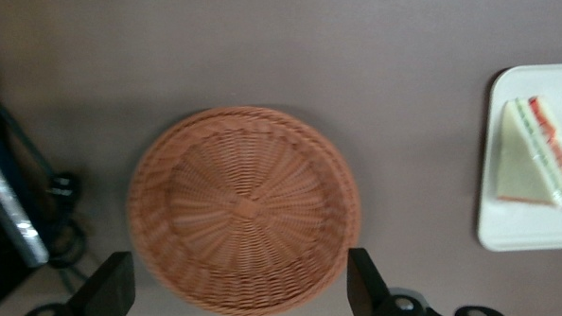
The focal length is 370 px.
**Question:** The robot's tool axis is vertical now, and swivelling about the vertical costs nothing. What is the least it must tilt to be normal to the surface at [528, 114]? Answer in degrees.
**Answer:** 50

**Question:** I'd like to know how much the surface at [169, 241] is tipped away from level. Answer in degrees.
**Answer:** 51

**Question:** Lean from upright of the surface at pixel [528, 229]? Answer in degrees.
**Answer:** 89

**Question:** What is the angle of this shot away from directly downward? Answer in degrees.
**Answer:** 18

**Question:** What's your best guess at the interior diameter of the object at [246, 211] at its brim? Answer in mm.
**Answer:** 274

